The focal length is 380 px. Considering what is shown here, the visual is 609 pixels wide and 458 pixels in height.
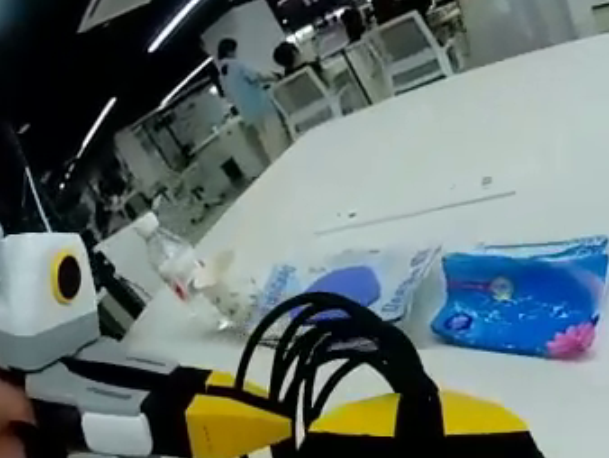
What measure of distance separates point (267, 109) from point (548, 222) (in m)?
3.586

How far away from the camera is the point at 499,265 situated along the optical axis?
0.826 feet

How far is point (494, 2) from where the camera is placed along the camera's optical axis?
1174 mm

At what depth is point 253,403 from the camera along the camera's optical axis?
163 millimetres

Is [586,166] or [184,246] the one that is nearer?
[586,166]

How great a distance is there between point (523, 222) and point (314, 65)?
294.4 centimetres

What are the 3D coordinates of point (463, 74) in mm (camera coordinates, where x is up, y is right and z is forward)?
(392, 382, 836)

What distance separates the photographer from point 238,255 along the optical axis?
0.685 meters

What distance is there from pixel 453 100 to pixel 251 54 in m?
5.278

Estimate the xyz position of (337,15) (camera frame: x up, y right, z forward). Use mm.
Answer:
(2035, 209, 3240)

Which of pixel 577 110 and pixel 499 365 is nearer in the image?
pixel 499 365

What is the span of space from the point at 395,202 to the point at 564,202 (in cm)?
23.4

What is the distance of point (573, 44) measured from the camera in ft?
2.050

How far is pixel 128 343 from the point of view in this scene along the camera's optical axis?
68.5cm

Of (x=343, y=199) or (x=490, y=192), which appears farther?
(x=343, y=199)

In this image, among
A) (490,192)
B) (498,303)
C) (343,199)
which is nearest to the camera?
(498,303)

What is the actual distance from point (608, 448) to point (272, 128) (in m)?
3.809

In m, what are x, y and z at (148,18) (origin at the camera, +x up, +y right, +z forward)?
(2.560, -2.181, 4.051)

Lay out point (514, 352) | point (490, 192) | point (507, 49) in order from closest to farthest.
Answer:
1. point (514, 352)
2. point (490, 192)
3. point (507, 49)

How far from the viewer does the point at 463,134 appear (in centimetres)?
54.6

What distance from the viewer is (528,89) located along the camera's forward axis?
0.550 m

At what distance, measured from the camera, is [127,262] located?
203.0cm

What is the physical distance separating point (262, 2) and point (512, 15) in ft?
16.656
